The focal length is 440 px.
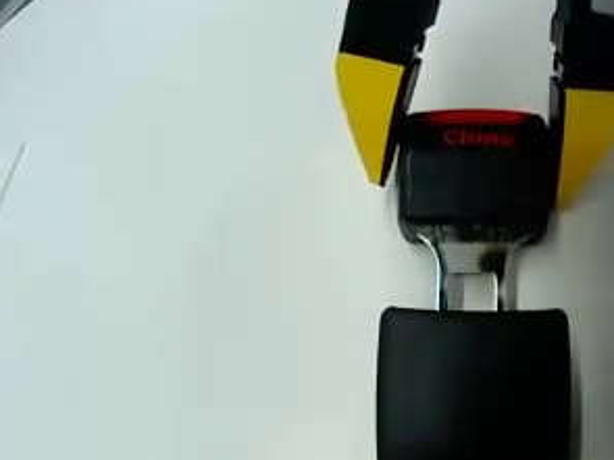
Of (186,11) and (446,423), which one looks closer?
(446,423)

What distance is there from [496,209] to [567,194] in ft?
0.092

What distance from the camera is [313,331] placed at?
0.146 metres

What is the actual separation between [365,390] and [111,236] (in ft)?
0.476

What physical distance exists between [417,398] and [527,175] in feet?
0.247

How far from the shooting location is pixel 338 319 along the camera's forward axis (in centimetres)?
14.4

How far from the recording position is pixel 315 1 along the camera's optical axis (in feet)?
0.773

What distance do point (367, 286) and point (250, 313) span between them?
44mm

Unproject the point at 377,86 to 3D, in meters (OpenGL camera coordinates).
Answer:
(0.019, 0.043, -0.126)

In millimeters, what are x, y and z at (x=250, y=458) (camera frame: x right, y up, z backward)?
(-24, -74, -135)

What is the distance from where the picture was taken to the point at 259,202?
0.582ft

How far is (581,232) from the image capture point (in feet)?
0.416

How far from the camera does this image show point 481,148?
127 mm

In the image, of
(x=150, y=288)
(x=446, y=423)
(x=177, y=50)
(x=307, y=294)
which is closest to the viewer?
(x=446, y=423)

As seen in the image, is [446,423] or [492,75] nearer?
[446,423]

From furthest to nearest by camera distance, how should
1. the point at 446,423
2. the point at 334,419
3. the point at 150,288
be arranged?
the point at 150,288 → the point at 334,419 → the point at 446,423

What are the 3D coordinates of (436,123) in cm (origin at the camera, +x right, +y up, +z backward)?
(4.0, 3.5, -13.5)

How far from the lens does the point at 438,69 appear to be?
0.180 m

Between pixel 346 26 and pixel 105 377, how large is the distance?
16.3cm

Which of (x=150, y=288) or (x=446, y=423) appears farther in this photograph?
(x=150, y=288)

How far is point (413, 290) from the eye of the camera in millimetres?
139

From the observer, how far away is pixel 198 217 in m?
0.186

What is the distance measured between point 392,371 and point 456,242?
0.050 m
